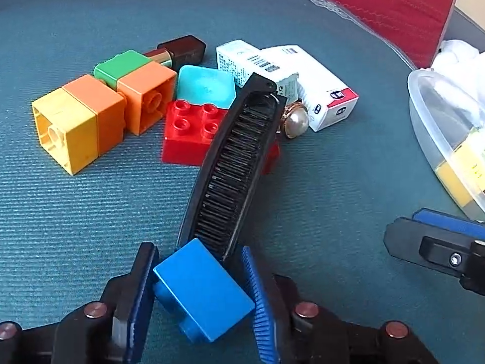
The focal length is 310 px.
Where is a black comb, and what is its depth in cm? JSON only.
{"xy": [234, 162], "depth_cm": 13.9}
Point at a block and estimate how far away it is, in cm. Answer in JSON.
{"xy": [195, 288], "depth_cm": 9.9}
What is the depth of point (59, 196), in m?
0.15
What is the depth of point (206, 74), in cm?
20.7
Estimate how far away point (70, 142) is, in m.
0.14
